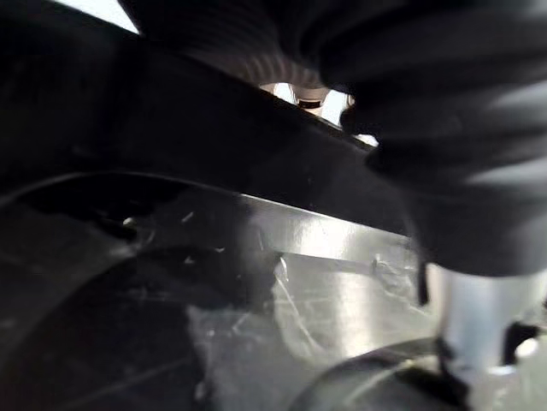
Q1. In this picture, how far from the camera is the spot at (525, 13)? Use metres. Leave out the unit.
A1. 0.039

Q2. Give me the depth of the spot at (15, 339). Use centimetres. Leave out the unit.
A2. 8.9

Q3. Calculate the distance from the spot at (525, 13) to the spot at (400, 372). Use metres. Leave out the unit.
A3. 0.139

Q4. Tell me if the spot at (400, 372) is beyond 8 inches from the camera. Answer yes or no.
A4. no

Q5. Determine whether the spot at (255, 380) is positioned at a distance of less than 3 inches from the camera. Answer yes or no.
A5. no

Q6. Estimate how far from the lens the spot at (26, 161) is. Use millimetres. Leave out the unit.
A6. 99

